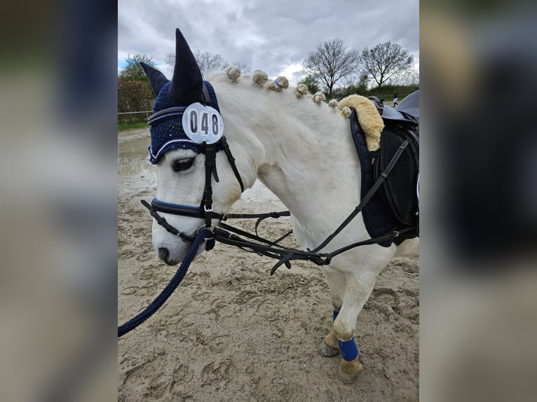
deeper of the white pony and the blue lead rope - The white pony.
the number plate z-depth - 0.722m.
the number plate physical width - 0.104m.
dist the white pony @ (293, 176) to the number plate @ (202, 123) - 0.268m.
